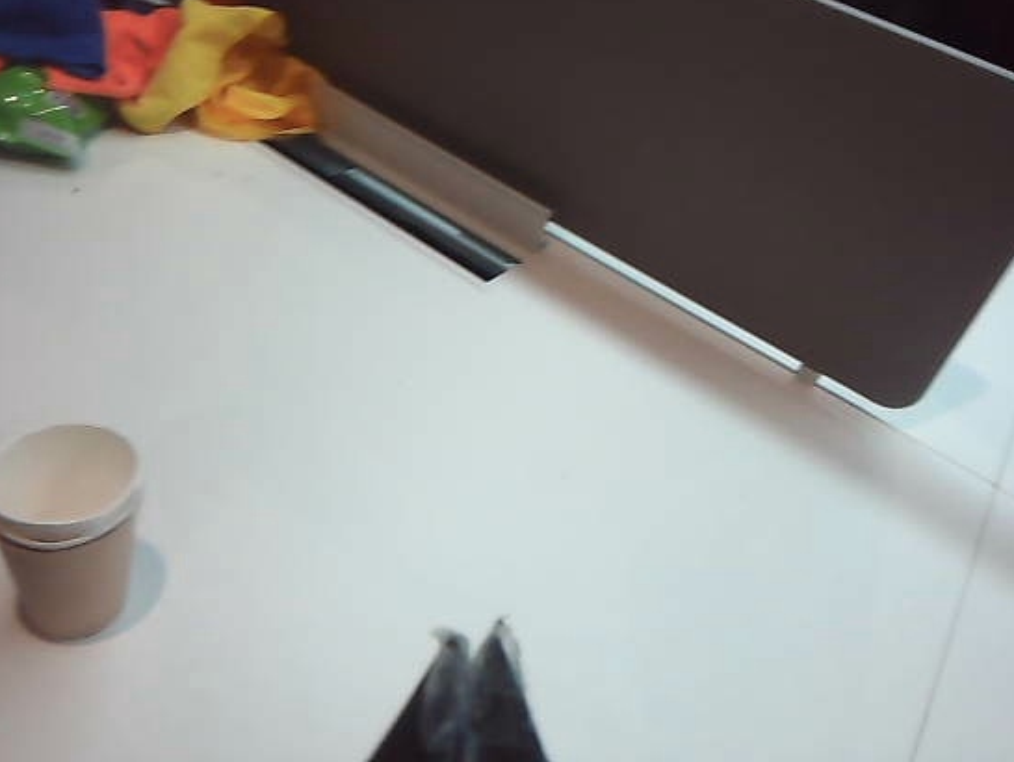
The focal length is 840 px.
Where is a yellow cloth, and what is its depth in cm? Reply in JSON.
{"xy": [225, 65], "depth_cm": 98.8}
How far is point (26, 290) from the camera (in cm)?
71.5
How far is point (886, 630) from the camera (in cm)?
64.0
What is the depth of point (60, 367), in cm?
65.8
